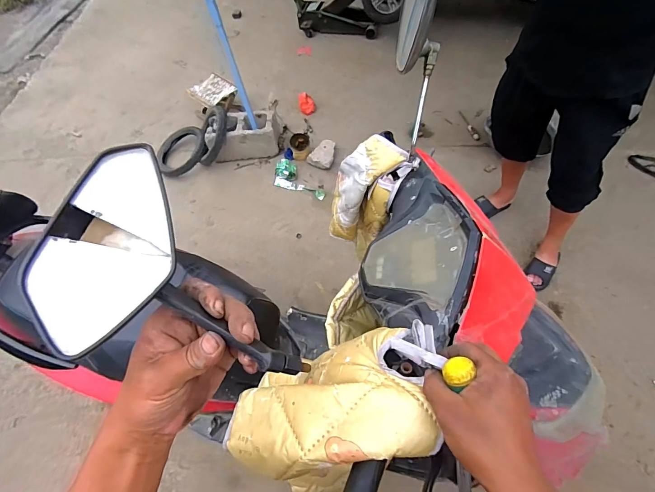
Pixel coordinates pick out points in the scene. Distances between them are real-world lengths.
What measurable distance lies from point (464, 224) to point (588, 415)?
0.436 meters

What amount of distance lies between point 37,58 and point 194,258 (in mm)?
2216

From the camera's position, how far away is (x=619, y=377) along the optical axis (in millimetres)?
1009

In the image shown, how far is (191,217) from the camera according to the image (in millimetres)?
1588

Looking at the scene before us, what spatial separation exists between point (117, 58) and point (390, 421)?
2.494 meters

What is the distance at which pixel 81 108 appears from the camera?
1.902m

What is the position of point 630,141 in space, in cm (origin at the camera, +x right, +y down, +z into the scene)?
(117.2, -40.2, 133.9)

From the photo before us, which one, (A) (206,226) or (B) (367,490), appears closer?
(B) (367,490)

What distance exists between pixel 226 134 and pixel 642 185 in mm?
1627

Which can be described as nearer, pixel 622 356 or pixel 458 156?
pixel 622 356

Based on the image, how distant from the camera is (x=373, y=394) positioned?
0.352 metres

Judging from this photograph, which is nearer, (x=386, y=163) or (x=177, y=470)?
(x=386, y=163)

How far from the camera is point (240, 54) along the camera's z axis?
6.392ft

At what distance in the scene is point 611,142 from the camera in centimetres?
89.6

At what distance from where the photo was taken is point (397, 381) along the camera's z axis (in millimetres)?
360

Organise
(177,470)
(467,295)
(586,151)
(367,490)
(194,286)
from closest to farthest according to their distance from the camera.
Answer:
(194,286) → (367,490) → (467,295) → (586,151) → (177,470)

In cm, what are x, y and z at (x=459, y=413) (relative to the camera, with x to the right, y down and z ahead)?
(11.3, 14.3, 29.6)

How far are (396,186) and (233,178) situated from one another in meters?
1.269

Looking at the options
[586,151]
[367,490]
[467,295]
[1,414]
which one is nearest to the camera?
[367,490]

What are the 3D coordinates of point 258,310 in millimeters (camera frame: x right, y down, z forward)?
(-162, 151, 814)

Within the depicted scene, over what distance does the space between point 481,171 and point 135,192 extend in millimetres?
1446

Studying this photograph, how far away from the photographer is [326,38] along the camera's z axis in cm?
196.0

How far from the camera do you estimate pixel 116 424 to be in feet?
0.878
